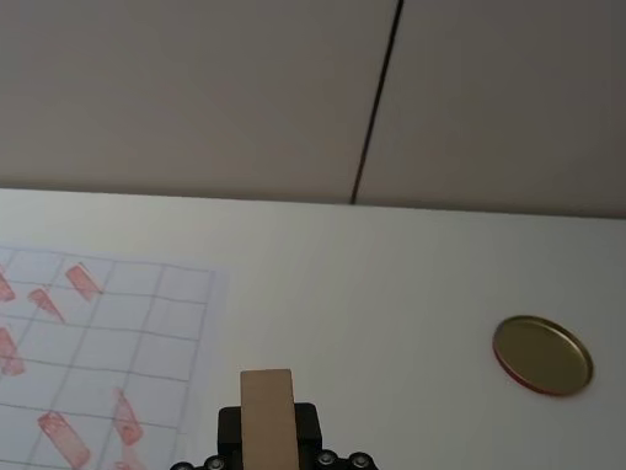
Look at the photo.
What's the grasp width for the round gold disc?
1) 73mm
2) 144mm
1
